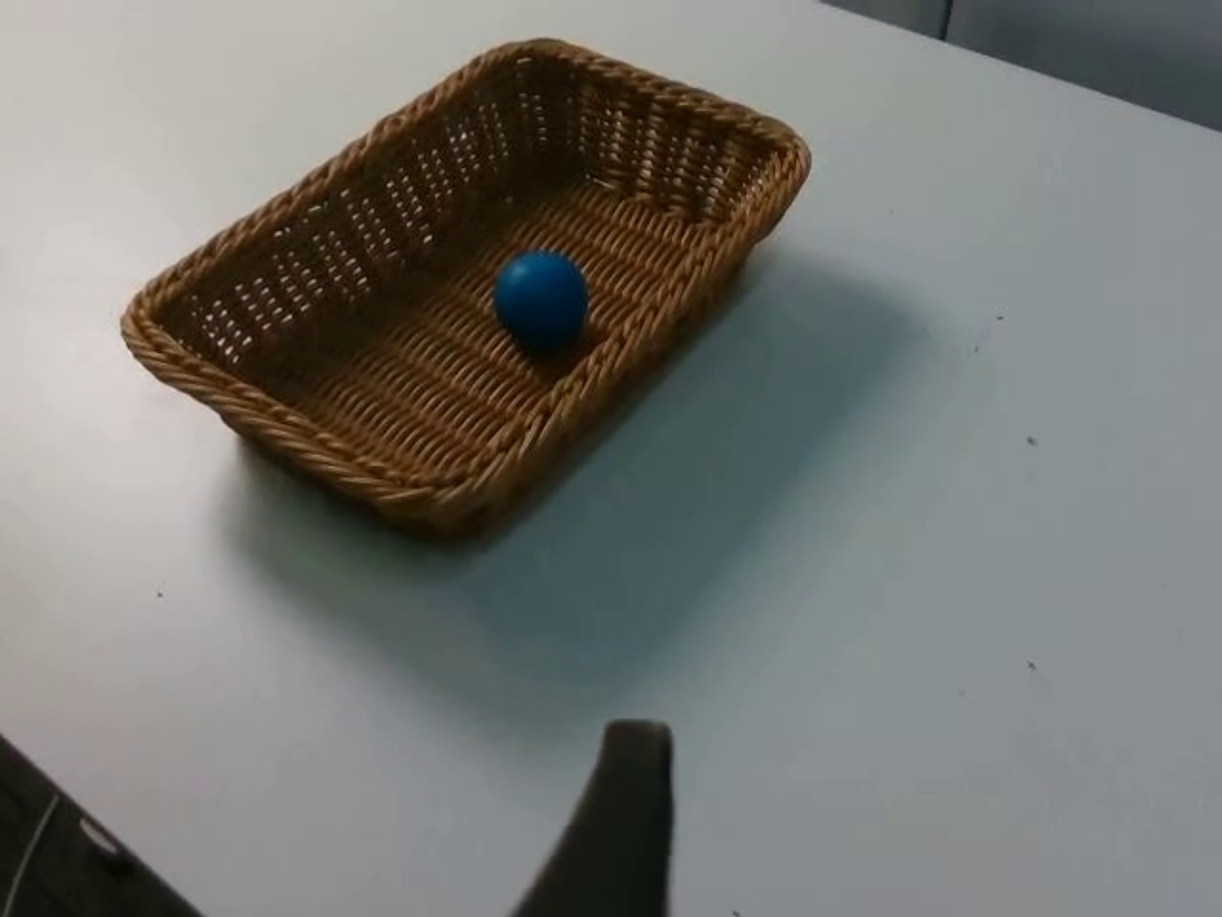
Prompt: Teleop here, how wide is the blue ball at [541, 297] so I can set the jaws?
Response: 42 mm

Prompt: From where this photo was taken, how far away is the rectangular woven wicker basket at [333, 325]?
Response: 571 mm

